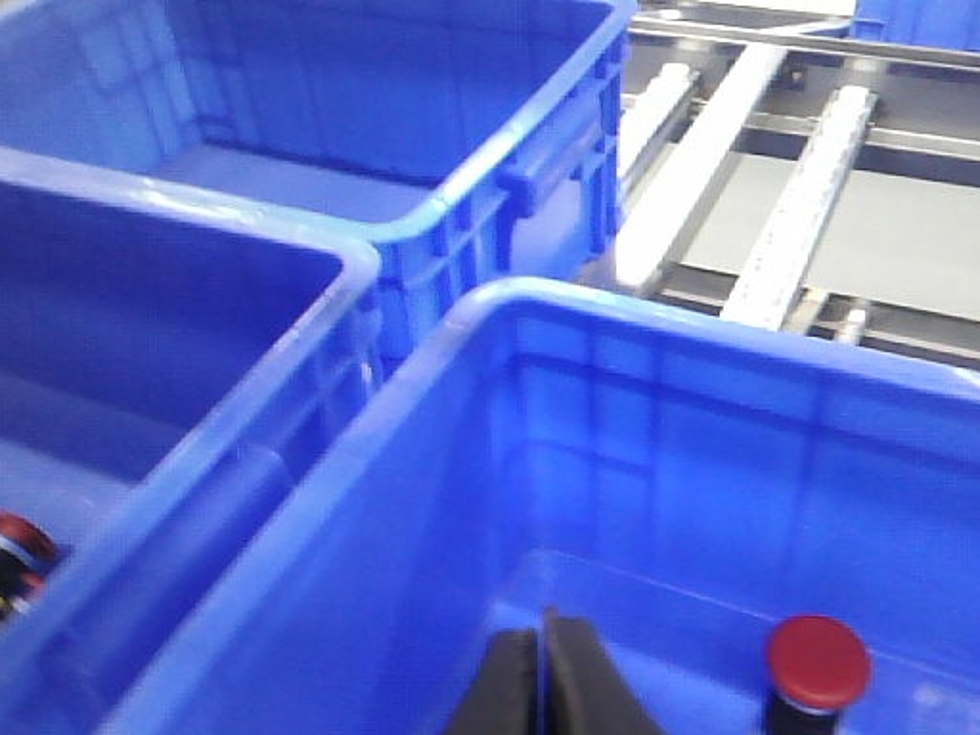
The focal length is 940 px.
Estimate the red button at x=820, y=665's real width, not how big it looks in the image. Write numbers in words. Four centimetres
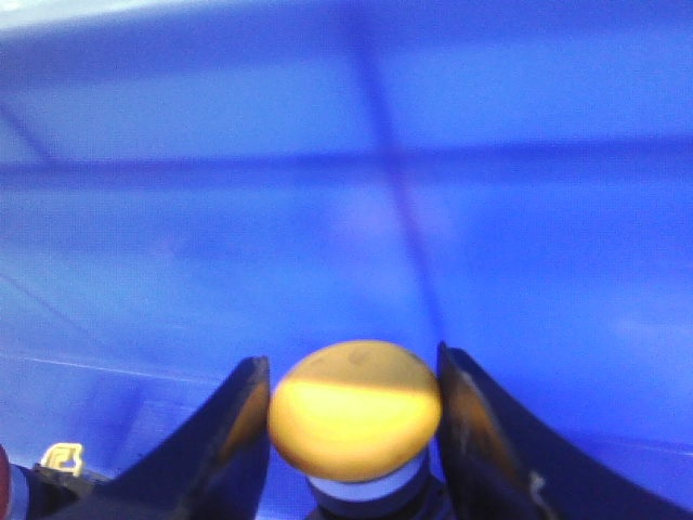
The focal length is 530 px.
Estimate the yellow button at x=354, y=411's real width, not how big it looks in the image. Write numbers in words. Three centimetres
